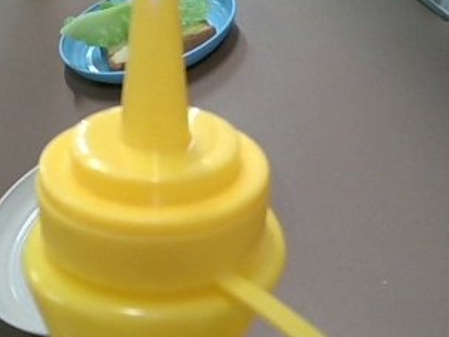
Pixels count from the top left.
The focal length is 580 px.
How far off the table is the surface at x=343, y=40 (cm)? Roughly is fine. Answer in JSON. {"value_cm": 0}
